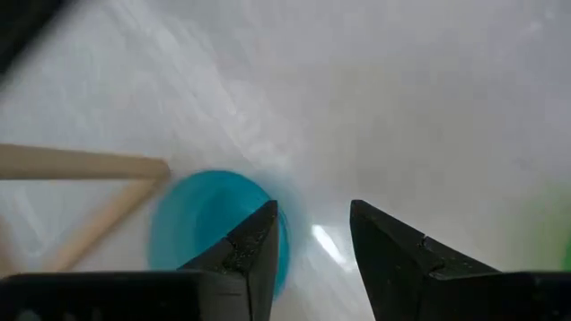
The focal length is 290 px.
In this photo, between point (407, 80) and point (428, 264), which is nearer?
point (428, 264)

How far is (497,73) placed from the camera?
0.210 meters

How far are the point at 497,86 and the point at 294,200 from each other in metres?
0.176

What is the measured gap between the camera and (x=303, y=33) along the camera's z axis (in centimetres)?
25.3

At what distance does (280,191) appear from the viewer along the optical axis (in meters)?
0.249

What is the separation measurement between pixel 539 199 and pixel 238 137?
23.5 cm

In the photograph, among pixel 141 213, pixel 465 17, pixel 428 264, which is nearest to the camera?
pixel 428 264

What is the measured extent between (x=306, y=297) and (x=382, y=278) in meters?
0.179

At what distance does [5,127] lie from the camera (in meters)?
0.343

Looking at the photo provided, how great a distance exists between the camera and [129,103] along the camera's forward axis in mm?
298

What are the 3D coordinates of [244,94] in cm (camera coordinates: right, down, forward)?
(-3.7, -6.0, 26.5)

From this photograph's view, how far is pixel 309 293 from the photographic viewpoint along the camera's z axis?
9.33 inches

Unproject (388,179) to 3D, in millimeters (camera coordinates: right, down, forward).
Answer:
(80, 15, 226)

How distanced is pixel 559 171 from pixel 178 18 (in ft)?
1.134

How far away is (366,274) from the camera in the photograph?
9.0 centimetres

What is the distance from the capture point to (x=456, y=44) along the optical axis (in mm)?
219

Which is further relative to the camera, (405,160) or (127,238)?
(127,238)

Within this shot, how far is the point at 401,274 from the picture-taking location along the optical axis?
6.8cm

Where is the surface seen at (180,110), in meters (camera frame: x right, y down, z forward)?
(-0.102, -0.048, 0.282)

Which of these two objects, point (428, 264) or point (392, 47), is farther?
point (392, 47)

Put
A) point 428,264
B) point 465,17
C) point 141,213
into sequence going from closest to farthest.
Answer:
point 428,264
point 465,17
point 141,213

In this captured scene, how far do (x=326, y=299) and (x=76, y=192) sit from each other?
0.277 m

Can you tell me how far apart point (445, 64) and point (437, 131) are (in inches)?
2.06
